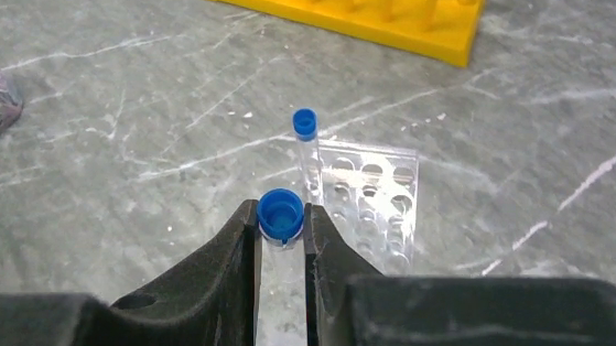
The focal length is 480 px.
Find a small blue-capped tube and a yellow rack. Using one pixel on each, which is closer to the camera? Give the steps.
Small blue-capped tube: pixel (280, 209), depth ~ 13.6 cm
Yellow rack: pixel (407, 10), depth ~ 38.7 cm
Depths: 13.6 < 38.7
Closer to the camera: small blue-capped tube
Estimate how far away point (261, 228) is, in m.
0.134
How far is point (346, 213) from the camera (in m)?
0.322
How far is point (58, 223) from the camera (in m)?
0.331
